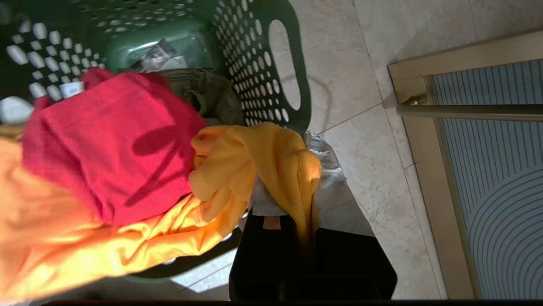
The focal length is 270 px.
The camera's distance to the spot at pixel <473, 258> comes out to 28.0 inches.
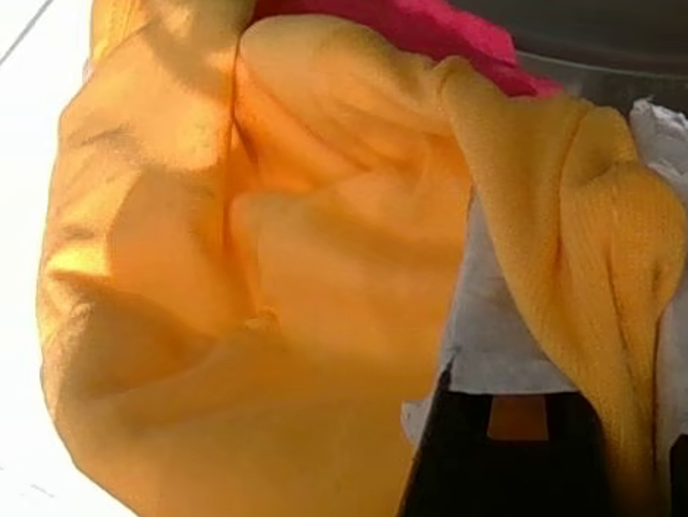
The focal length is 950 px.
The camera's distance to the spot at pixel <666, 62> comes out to 15.5 inches.
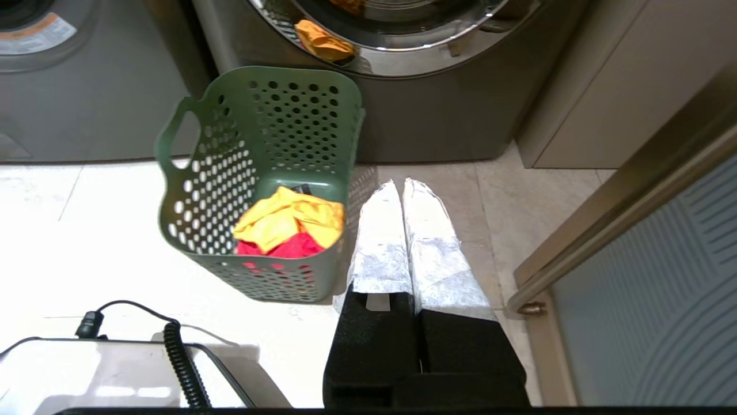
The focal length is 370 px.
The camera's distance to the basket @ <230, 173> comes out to 30.2 inches.
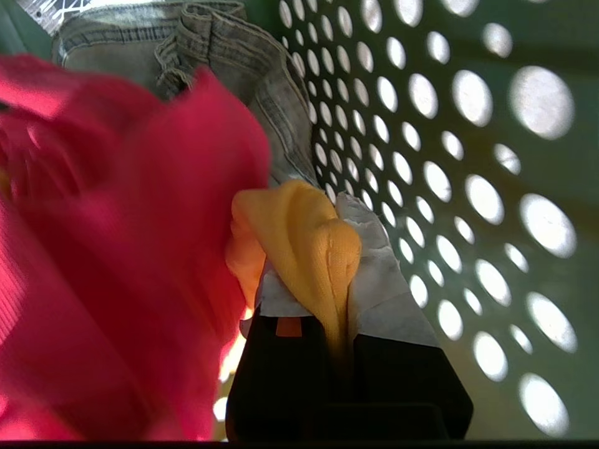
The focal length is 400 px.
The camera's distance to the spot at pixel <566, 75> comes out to 4.0 inches.
